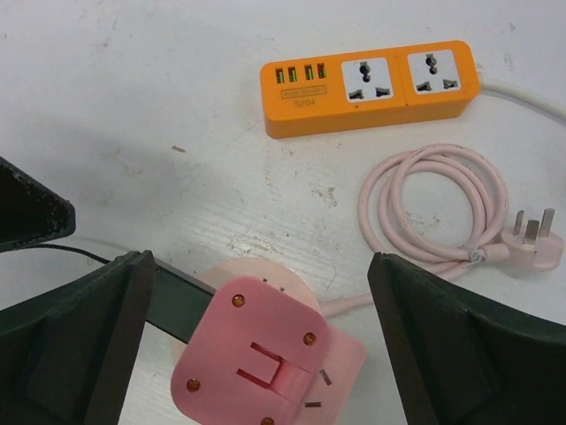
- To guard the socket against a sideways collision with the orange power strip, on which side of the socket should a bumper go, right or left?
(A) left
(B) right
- B
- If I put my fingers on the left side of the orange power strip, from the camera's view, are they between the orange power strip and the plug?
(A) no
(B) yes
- B
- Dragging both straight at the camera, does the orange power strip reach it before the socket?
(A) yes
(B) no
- B
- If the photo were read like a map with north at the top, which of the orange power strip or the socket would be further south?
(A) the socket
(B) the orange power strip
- A
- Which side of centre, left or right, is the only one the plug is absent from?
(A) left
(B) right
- B
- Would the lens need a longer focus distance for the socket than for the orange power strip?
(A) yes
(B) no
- B
